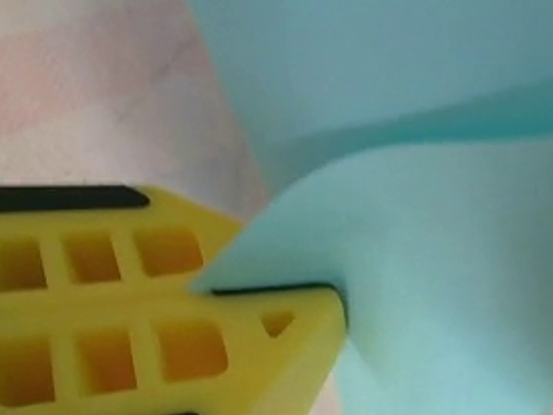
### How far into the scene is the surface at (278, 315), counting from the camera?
Depth: 5.0 inches.

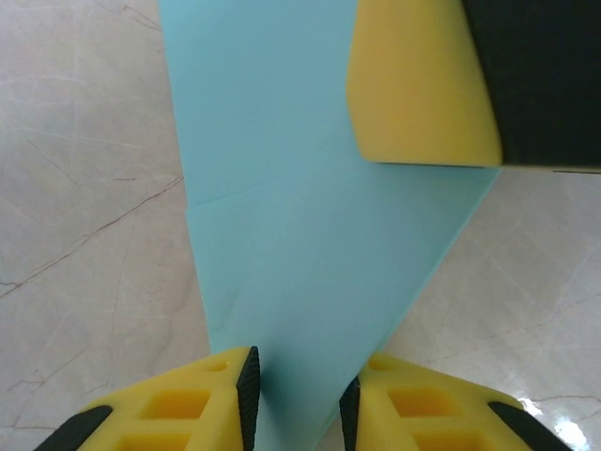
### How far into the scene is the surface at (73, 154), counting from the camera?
Depth: 4.4 inches.

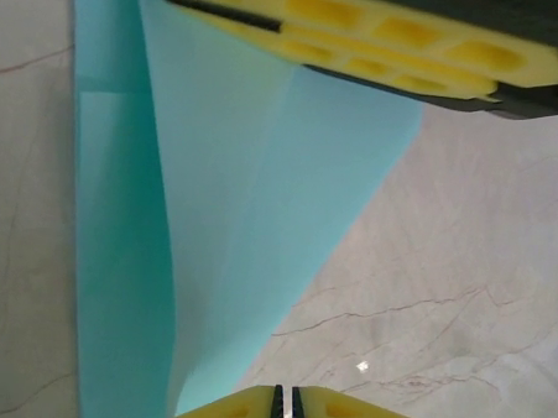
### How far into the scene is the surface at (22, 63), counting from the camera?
Depth: 3.1 inches.

